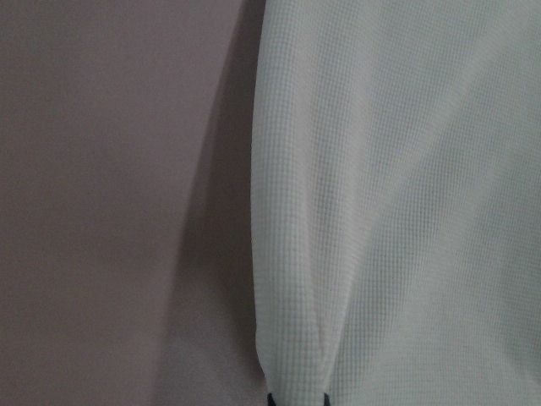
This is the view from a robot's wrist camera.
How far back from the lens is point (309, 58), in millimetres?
191 millimetres
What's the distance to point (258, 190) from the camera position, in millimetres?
163 millimetres
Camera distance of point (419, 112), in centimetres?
21.6 centimetres
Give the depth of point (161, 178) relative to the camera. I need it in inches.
7.2 inches
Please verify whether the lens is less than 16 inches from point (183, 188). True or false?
True
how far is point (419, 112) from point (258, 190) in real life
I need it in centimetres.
11.1 centimetres
